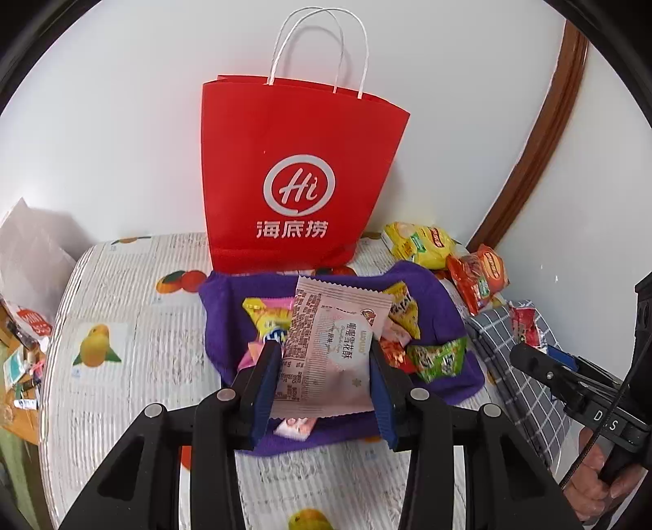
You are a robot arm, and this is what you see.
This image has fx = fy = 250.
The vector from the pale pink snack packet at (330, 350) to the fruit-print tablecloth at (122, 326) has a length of 0.31 metres.
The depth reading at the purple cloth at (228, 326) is 0.27 metres.
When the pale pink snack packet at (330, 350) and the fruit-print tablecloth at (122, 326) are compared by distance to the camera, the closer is the pale pink snack packet.
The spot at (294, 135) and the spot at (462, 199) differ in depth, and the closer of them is the spot at (294, 135).
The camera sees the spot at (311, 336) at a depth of 0.11 metres.
